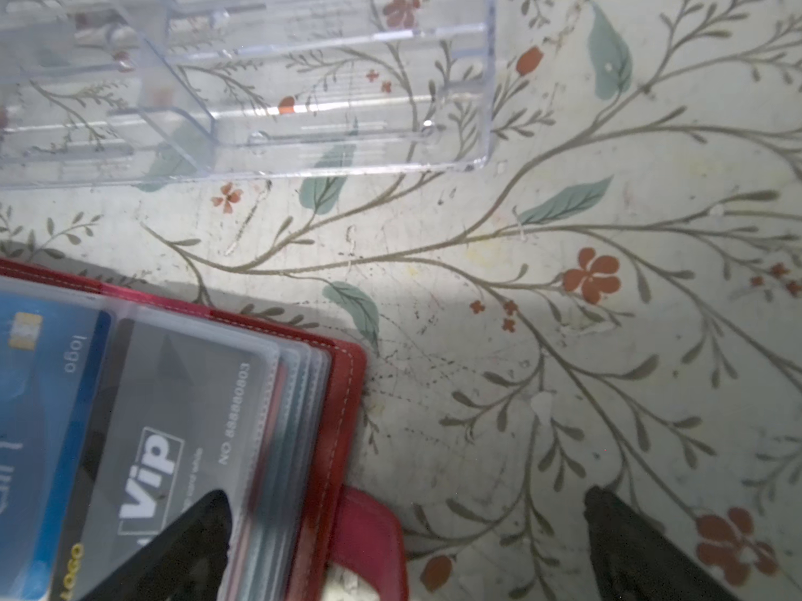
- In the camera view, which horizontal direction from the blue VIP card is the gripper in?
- Right.
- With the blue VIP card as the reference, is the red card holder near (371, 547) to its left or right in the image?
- Right.
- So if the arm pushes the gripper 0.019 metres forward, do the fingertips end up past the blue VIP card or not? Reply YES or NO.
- NO.
